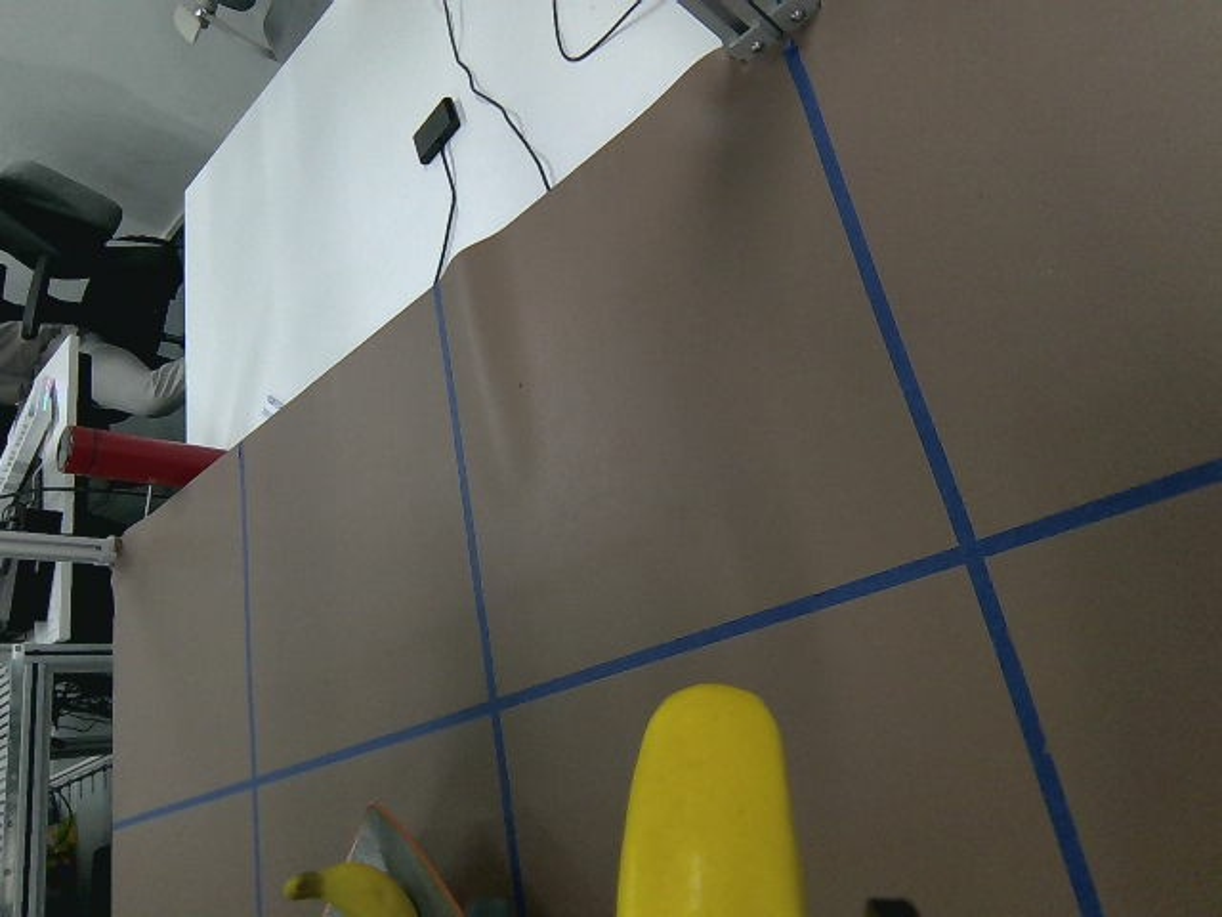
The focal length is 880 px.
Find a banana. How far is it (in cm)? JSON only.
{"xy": [358, 889], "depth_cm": 63.9}
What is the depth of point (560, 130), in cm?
92.8
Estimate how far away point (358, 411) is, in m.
0.91
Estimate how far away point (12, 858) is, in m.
1.56
